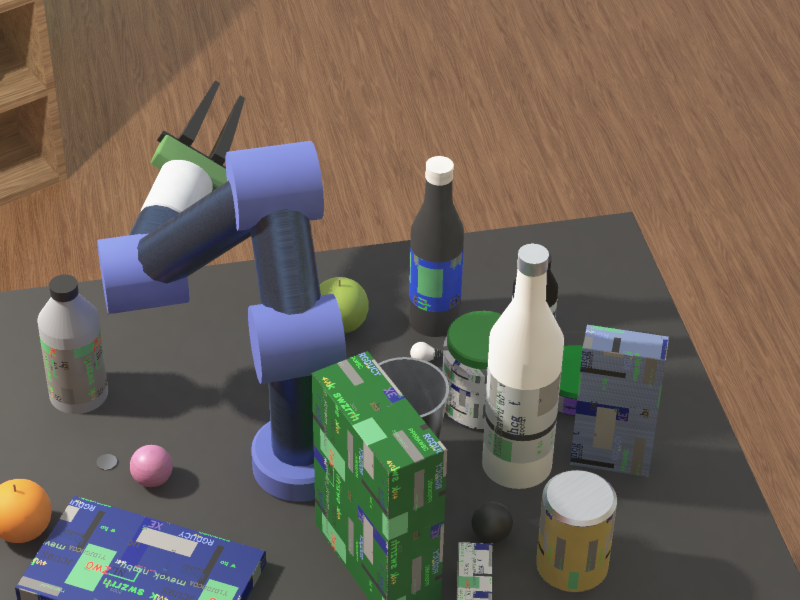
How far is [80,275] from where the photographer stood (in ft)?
11.12

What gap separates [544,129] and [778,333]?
67.7cm

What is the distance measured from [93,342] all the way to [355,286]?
1.032ft

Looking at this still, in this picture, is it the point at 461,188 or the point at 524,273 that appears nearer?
the point at 524,273

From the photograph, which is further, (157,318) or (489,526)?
(157,318)

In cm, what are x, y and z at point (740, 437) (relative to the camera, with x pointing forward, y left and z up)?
(312.0, -55.2, -22.3)

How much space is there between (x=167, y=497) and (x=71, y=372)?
0.580 feet

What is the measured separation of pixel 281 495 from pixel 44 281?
4.759ft

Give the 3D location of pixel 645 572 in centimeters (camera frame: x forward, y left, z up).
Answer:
(197.7, -25.2, -28.0)

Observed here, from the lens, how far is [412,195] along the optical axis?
3.56 meters

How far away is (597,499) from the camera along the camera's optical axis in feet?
6.25

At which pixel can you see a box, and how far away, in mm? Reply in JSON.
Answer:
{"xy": [378, 482], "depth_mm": 1804}

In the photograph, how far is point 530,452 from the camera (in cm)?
202.3

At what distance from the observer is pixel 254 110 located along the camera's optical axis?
375.0 centimetres

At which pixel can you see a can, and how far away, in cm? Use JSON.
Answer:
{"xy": [576, 531], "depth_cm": 188.8}

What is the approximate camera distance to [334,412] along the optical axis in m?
1.85

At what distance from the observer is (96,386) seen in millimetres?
2121

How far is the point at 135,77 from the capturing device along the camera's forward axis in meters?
3.83
